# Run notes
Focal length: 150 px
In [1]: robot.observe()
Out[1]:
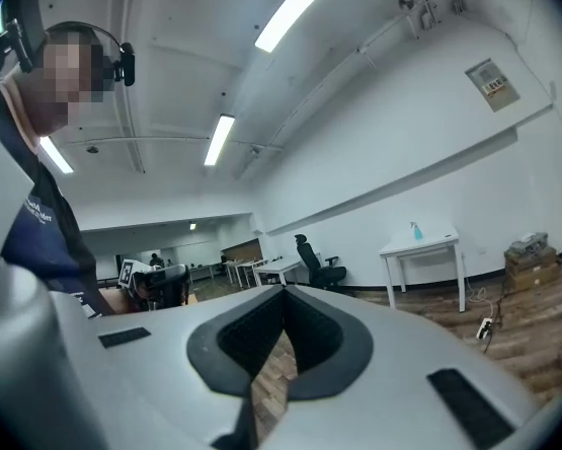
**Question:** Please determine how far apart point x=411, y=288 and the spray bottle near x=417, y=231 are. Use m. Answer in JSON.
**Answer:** {"value_m": 0.89}

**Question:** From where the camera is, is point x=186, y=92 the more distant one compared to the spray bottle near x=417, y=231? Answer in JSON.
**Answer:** {"value": true}

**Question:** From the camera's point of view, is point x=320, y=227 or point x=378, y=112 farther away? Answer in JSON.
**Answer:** {"value": "point x=320, y=227"}

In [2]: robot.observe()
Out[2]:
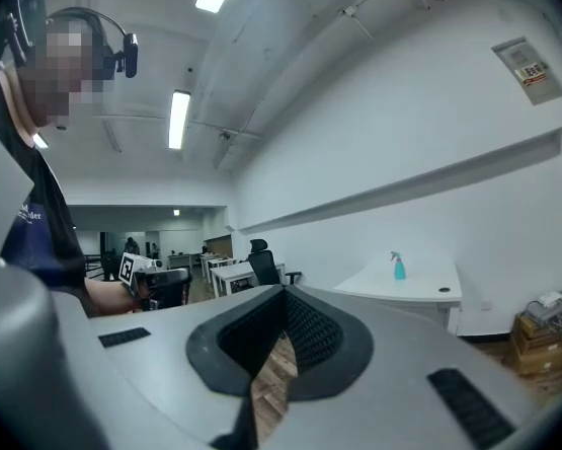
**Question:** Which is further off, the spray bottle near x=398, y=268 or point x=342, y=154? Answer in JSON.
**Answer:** {"value": "point x=342, y=154"}

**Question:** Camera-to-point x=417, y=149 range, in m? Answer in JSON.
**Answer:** {"value_m": 0.82}

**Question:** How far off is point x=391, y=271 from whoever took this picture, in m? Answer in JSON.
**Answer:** {"value_m": 1.13}

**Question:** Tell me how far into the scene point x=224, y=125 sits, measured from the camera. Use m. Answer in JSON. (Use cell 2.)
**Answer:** {"value_m": 2.41}

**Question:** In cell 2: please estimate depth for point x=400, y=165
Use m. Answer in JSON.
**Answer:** {"value_m": 0.95}

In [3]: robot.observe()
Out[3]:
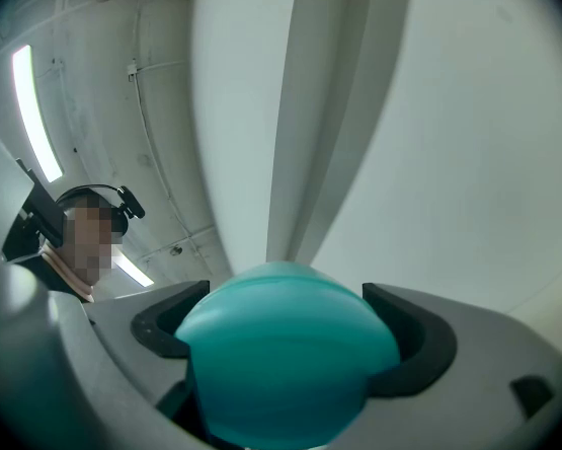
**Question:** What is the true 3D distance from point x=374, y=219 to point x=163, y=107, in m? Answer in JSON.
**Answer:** {"value_m": 1.97}

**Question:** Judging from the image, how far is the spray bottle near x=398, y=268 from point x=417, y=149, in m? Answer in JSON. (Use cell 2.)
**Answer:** {"value_m": 0.89}

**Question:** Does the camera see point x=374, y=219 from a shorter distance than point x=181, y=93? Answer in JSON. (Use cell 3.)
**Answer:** {"value": true}

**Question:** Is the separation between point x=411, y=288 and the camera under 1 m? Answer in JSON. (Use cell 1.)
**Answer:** {"value": false}

